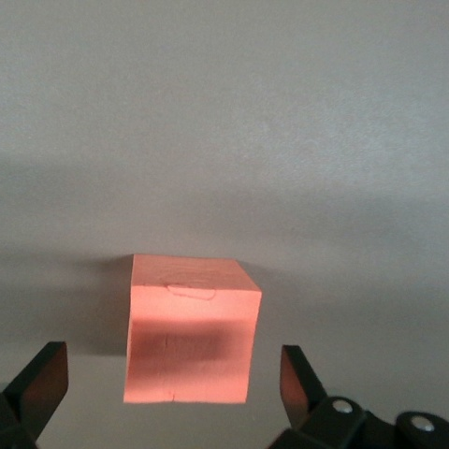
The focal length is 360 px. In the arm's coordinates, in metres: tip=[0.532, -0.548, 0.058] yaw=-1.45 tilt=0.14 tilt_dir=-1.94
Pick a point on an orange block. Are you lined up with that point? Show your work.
Orange block: at (193, 306)
Going straight down, the gripper lands at: (174, 359)
Offset right in the image ~ 0.010 m
Offset up in the image ~ 0.026 m
Image right, in the arm's axes = (cos(yaw), sin(yaw)) = (cos(-1.45), sin(-1.45)) = (0.121, -0.993)
Image up, in the arm's axes = (-sin(yaw), cos(yaw)) = (0.993, 0.121)
Move = offset right * image right + offset up * image up = 0.010 * (0.121, -0.993) + 0.026 * (0.993, 0.121) = (0.027, -0.007) m
Goal = tip + move = (0.532, -0.548) + (0.027, -0.007) = (0.559, -0.555) m
Distance to move = sqrt(0.027**2 + (-0.007)**2) = 0.028 m
Lined up (within 0.02 m)? 0.028 >= 0.02, so no
